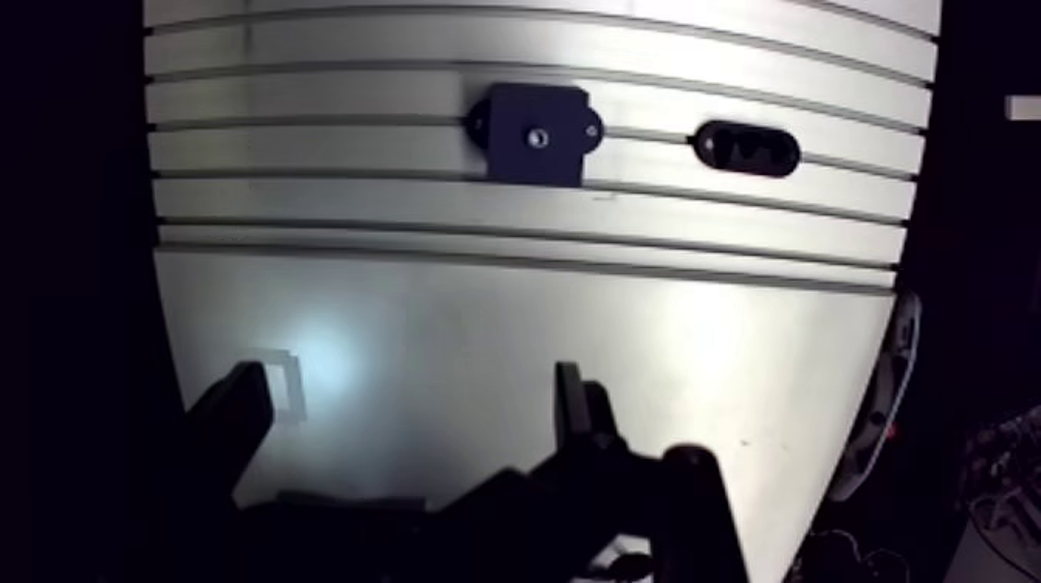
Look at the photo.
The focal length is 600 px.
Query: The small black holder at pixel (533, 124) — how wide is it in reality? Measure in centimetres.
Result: 7.6 centimetres
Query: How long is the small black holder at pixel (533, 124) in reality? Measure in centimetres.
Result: 11.7 centimetres
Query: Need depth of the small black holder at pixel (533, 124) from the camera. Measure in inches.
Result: 17.1 inches
